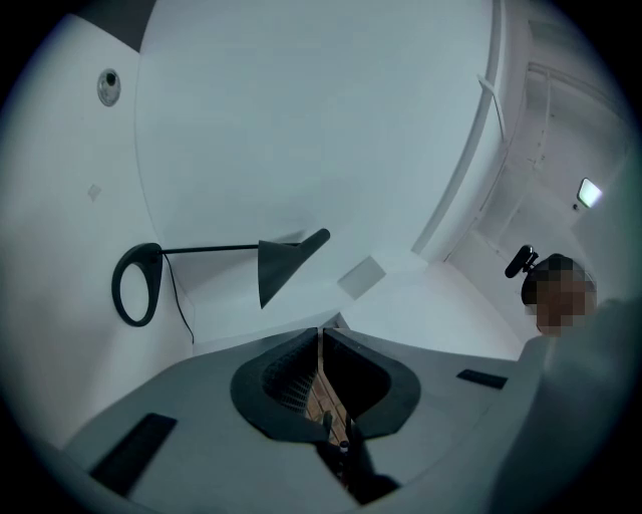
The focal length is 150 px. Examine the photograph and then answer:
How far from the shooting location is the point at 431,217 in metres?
0.82

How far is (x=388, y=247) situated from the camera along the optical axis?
0.80 m

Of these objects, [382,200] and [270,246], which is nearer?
[270,246]

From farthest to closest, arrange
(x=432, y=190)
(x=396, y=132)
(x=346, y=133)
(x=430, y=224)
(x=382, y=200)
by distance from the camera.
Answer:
(x=430, y=224), (x=432, y=190), (x=382, y=200), (x=396, y=132), (x=346, y=133)

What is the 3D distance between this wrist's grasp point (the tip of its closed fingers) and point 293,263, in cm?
21.9

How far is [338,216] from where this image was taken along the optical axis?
0.51 metres

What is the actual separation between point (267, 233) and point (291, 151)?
23.5cm

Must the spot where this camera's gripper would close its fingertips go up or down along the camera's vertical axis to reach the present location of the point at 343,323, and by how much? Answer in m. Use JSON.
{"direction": "down", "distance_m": 0.272}

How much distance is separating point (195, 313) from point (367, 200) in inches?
30.34

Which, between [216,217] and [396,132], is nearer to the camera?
[216,217]

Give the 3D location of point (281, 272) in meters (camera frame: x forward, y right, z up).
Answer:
(0.288, -0.076, -0.035)

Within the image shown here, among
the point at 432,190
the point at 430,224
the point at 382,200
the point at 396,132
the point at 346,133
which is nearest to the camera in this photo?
the point at 346,133

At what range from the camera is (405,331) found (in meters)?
0.66

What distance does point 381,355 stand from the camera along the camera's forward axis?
0.209 feet

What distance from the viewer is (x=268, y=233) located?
433 mm

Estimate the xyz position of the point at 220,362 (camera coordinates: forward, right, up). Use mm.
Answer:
(55, -48, -51)

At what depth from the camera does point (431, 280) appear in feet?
3.48

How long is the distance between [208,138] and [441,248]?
1.62 metres

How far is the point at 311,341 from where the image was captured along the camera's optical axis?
0.303 feet

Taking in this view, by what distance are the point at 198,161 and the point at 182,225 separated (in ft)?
0.54

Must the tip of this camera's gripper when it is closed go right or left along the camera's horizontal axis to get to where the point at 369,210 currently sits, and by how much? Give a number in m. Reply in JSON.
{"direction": "right", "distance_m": 0.181}

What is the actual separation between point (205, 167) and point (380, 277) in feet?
2.43

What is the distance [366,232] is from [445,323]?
79.7cm

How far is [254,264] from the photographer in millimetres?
478

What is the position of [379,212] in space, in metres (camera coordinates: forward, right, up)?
(0.585, 0.244, 0.175)

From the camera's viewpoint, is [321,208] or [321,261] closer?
[321,208]

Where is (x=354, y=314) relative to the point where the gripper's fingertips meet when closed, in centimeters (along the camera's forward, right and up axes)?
(58.0, 15.6, -23.6)
